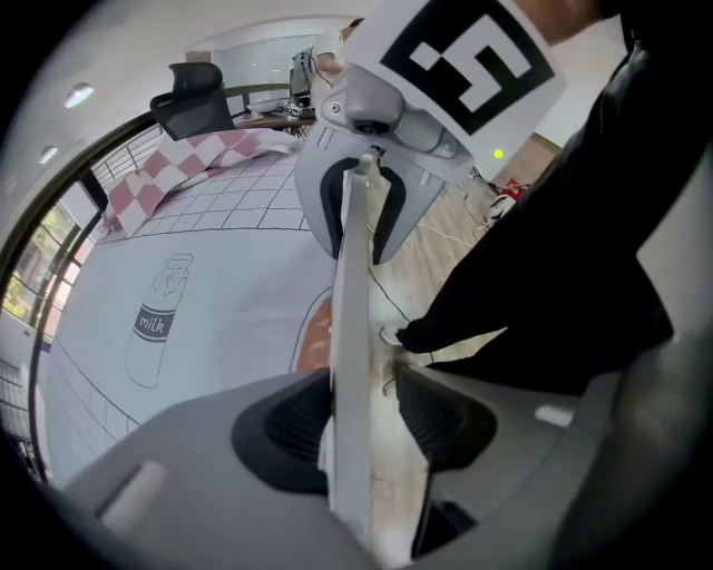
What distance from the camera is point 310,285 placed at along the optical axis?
7.57 inches

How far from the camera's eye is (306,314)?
0.174 m

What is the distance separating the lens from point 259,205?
255 millimetres

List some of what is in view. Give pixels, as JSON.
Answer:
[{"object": "chair", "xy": [192, 109]}]

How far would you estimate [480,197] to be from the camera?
214.3cm

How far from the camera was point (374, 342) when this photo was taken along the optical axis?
91.1 centimetres

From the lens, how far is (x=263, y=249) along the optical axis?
20.9 centimetres

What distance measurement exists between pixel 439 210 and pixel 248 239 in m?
1.937

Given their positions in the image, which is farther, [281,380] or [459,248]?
[459,248]

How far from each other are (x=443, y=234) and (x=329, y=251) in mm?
1612

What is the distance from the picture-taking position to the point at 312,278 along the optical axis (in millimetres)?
197

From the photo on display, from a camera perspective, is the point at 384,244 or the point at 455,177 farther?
the point at 384,244

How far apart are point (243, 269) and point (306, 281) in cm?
8.7

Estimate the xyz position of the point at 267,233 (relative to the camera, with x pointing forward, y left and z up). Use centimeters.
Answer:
(22.5, 13.8, 7.6)

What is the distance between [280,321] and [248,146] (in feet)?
1.429

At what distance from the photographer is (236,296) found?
171mm

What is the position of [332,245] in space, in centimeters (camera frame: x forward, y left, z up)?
(14.7, 2.5, 3.5)

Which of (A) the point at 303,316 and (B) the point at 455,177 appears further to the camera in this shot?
(A) the point at 303,316
